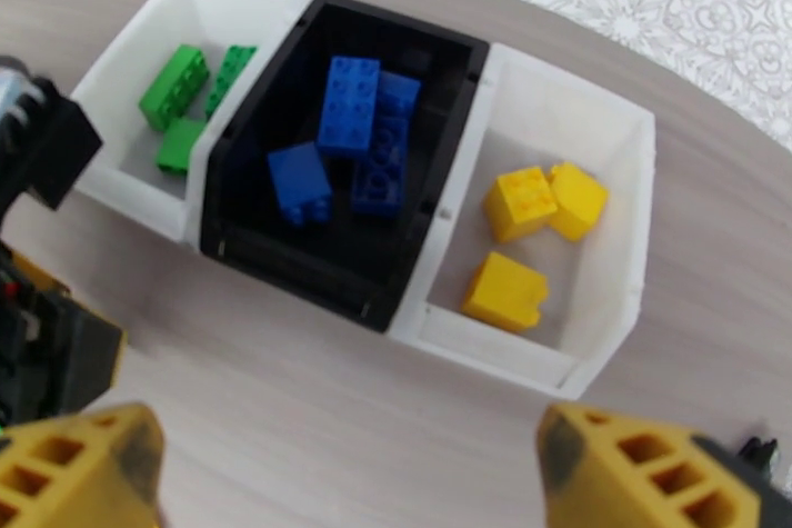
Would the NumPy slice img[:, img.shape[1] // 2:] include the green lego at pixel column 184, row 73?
No
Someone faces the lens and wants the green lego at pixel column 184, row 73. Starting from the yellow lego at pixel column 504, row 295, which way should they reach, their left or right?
Right
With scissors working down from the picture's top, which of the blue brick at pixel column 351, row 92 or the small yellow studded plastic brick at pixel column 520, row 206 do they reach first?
The blue brick
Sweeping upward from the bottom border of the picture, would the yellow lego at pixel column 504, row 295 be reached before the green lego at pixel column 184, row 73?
Yes
